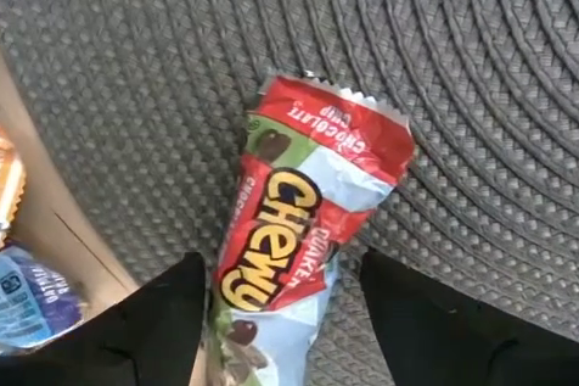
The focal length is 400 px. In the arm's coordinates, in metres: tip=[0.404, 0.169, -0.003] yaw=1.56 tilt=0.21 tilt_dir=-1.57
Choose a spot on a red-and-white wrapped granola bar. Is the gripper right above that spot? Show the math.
Red-and-white wrapped granola bar: at (294, 221)
Going straight down, the gripper lands at: (295, 271)
Error right in the picture ≈ 0.002 m
Error up in the picture ≈ 0.023 m
Picture right, in the arm's axes = (cos(yaw), sin(yaw)) = (cos(1.56), sin(1.56)) = (0.011, 1.000)
Picture up, in the arm's axes = (-sin(yaw), cos(yaw)) = (-1.000, 0.011)
Move = error right × picture right + error up × picture up = 0.002 × (0.011, 1.000) + 0.023 × (-1.000, 0.011) = (-0.023, 0.002) m
Target = tip + move = (0.404, 0.169) + (-0.023, 0.002) = (0.381, 0.171) m
Distance to move = √((-0.023)² + 0.002²) = 0.023 m
Lined up (within 0.02 m)? 0.023 ≥ 0.02, so no
